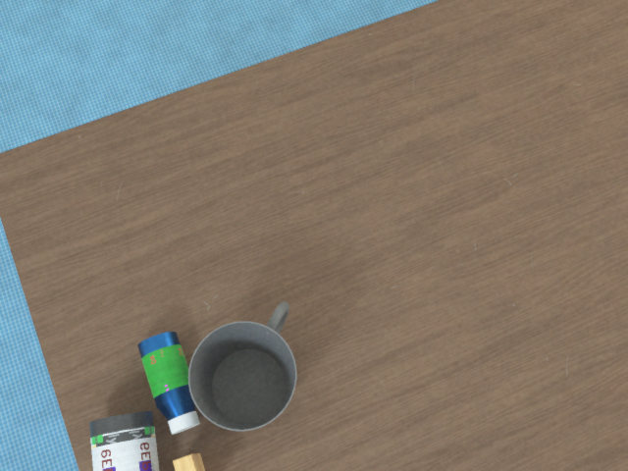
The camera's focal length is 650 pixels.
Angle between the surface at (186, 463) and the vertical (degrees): 89°
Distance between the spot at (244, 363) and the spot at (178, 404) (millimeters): 87 millimeters
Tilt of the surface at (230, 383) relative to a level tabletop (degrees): 0°
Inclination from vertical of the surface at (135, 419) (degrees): 51°
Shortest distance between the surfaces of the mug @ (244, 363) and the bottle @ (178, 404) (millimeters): 11 millimeters
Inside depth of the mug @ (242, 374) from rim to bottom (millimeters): 110 millimeters
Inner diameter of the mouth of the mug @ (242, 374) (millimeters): 97 millimeters
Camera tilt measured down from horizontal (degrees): 72°
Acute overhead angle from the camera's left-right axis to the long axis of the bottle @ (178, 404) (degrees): 69°
